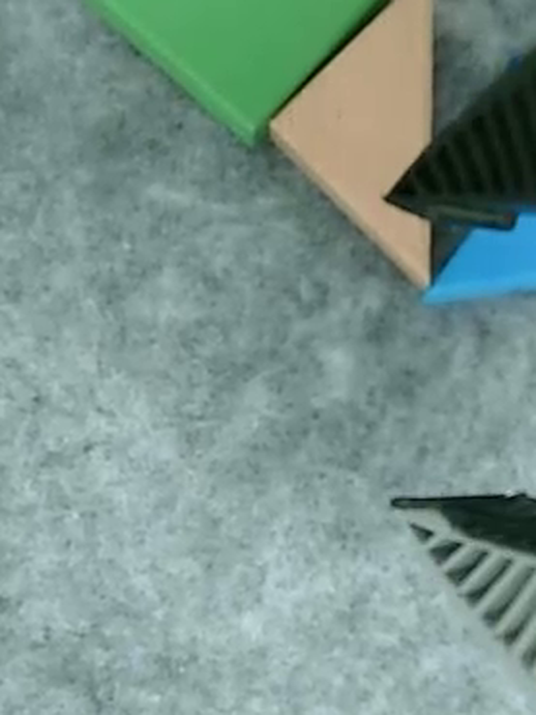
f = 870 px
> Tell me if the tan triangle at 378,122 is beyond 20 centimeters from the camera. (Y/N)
N
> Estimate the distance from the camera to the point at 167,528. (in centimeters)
13.7
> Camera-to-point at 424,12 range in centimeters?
13.0
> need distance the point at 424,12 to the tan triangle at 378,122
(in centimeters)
1.7
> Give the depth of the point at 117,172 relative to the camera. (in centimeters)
13.9
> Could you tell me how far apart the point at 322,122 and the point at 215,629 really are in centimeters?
8.0
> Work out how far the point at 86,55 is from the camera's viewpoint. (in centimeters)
14.0
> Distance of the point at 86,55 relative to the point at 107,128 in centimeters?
1.2
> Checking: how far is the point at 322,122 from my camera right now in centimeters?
13.1
